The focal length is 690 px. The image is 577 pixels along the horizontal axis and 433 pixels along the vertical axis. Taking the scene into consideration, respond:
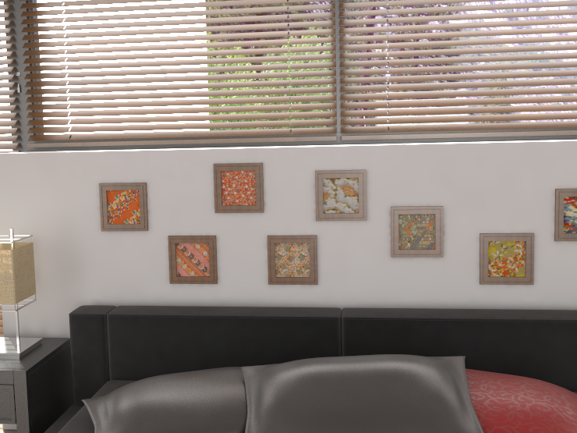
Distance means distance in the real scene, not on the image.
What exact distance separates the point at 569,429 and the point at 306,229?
3.86 ft

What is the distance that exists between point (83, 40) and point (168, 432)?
187 centimetres

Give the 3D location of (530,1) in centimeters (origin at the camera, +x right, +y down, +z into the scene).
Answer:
(101, -90, 290)

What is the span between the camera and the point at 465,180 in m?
2.69

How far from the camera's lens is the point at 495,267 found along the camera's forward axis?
2.72 meters

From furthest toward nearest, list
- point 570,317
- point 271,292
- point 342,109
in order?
point 342,109 → point 271,292 → point 570,317

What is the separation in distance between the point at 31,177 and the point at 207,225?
77 cm

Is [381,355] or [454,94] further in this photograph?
[454,94]

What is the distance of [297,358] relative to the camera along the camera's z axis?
2.65 meters

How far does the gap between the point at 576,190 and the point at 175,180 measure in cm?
155

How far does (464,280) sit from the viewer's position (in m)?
2.74

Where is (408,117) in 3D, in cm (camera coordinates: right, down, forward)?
(51, -42, 297)

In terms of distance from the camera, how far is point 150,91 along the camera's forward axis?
3107mm

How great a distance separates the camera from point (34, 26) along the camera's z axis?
3.07 meters

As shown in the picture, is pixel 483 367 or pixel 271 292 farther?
pixel 271 292

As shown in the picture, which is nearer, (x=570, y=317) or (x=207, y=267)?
(x=570, y=317)

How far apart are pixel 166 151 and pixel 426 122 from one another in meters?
1.10

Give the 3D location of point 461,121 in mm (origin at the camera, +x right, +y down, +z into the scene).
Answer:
(724, -400, 2924)

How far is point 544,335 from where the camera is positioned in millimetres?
2552

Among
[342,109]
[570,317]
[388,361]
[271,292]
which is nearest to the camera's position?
[388,361]

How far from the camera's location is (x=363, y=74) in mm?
2936

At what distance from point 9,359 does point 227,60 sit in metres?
1.51

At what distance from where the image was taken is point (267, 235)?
279cm
